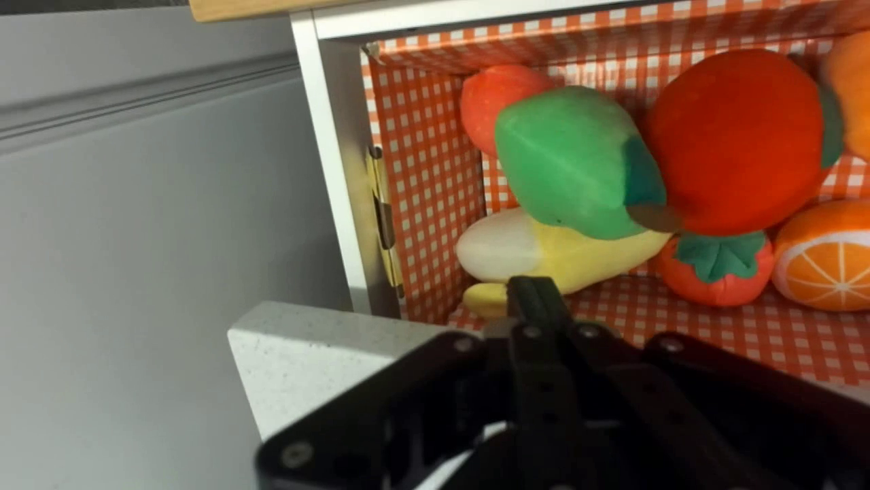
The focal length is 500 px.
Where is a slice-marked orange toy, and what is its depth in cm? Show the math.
Location: (832, 261)
Edge pixels: (820, 203), (820, 309)
Apparent span = 309 - 203 = 106 px
Real span ≈ 5.3 cm
Distance from the camera = focal length × real span / apparent span = 500 × 5.3 / 106 = 25.0 cm
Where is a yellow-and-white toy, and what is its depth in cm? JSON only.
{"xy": [592, 258], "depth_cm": 26.6}
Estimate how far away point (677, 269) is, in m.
0.266
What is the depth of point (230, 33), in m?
0.343
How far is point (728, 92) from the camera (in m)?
0.200
